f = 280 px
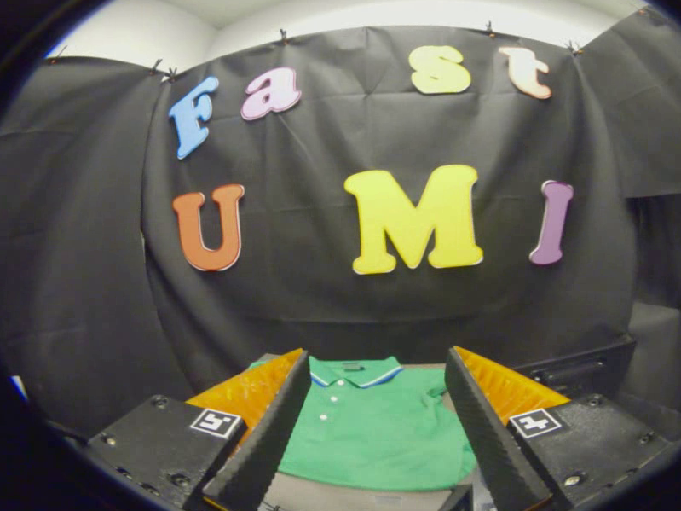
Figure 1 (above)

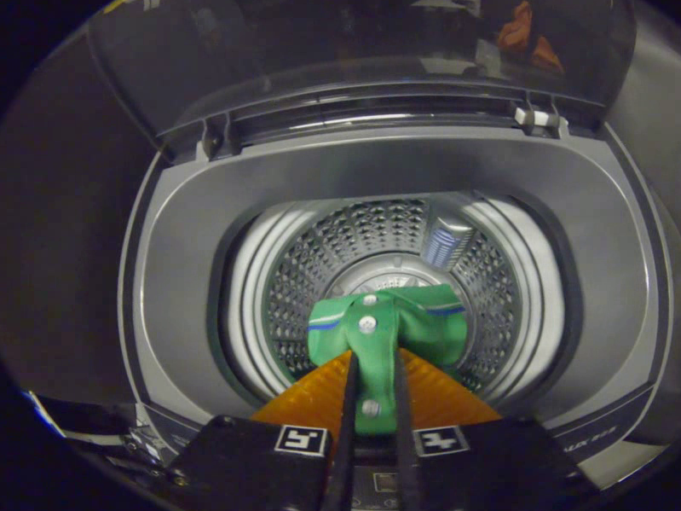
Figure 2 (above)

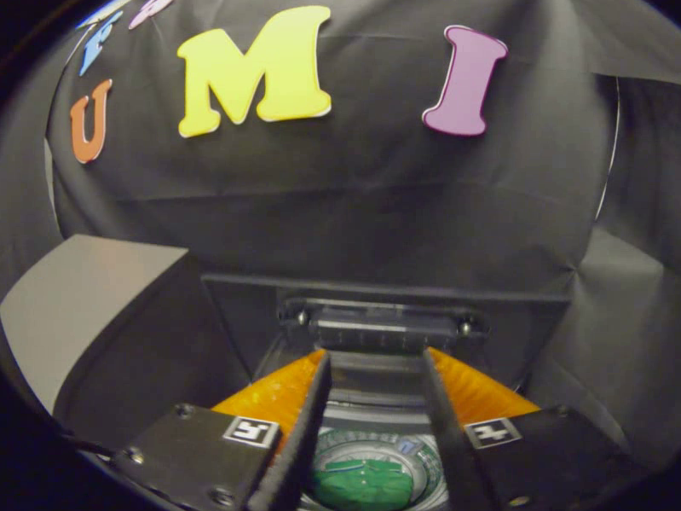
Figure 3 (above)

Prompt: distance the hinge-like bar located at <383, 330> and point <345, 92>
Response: Roughly 19.3 inches.

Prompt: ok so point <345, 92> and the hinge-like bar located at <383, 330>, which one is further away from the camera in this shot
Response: Point <345, 92>.

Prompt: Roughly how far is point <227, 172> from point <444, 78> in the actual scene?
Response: Roughly 20.5 inches.

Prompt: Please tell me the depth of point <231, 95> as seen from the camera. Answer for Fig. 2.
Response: Roughly 6.7 inches.

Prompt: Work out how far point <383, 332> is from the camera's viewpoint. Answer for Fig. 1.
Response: Roughly 30.8 inches.

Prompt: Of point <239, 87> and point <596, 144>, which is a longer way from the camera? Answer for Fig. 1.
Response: Point <239, 87>.

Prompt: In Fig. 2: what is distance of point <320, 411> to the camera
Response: Roughly 3.2 inches.

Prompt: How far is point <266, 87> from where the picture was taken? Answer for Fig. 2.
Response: Roughly 6.4 inches.

